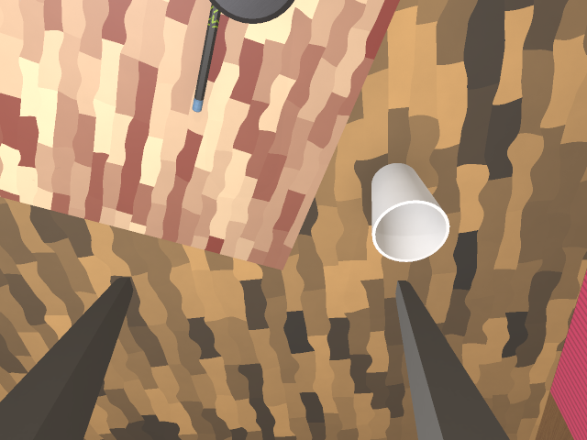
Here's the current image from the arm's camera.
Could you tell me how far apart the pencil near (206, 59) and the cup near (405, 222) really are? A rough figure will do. 0.25 m
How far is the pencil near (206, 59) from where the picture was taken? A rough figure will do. 0.43 m
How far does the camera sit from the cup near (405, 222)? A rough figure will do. 0.51 m
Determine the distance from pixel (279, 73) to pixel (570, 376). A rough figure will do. 0.96 m
